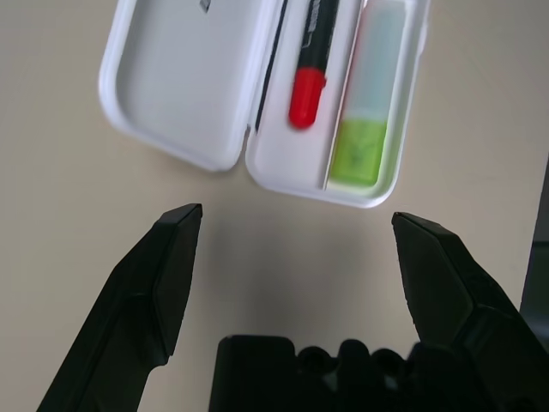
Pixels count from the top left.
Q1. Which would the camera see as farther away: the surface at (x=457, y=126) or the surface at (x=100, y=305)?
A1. The surface at (x=457, y=126).

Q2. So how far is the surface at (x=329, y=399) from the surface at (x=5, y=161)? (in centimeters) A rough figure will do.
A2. 27 centimeters.

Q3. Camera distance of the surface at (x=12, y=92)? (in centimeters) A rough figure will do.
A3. 24 centimeters.

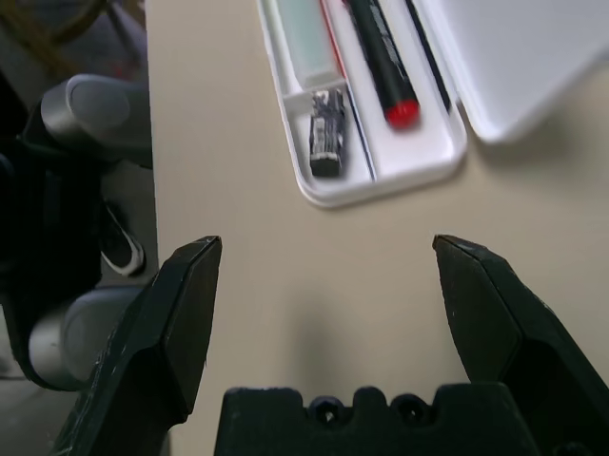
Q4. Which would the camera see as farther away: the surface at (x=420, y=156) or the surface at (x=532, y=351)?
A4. The surface at (x=420, y=156).

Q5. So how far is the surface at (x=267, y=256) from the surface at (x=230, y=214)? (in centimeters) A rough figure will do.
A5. 3 centimeters.

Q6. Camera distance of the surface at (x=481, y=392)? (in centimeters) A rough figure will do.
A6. 6 centimeters.

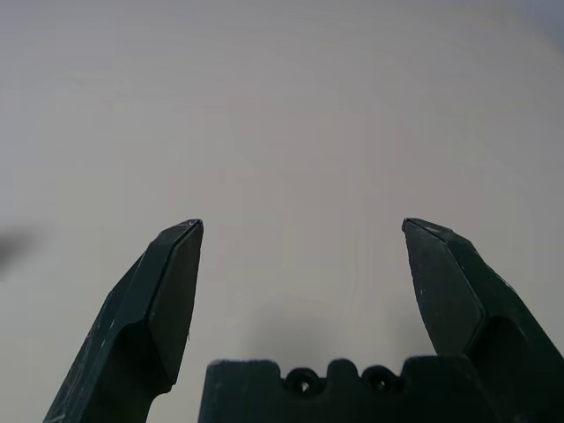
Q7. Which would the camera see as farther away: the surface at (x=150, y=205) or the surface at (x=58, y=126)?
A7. The surface at (x=58, y=126).

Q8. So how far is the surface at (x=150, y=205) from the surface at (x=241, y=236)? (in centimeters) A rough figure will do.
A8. 8 centimeters.

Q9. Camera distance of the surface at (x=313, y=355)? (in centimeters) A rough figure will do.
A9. 17 centimeters.

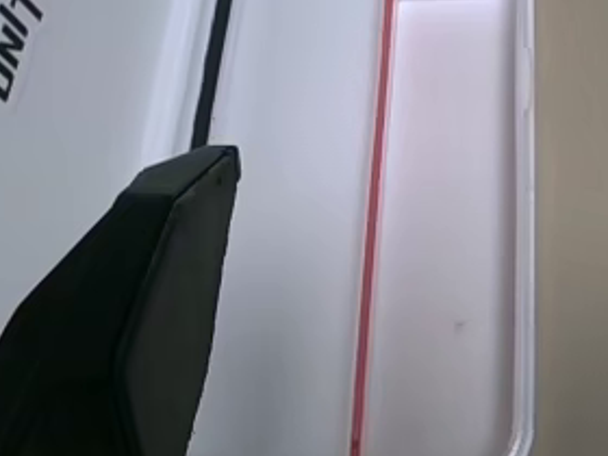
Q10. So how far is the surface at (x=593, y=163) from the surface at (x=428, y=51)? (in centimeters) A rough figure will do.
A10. 5 centimeters.

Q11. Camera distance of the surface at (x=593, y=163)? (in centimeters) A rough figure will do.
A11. 21 centimeters.

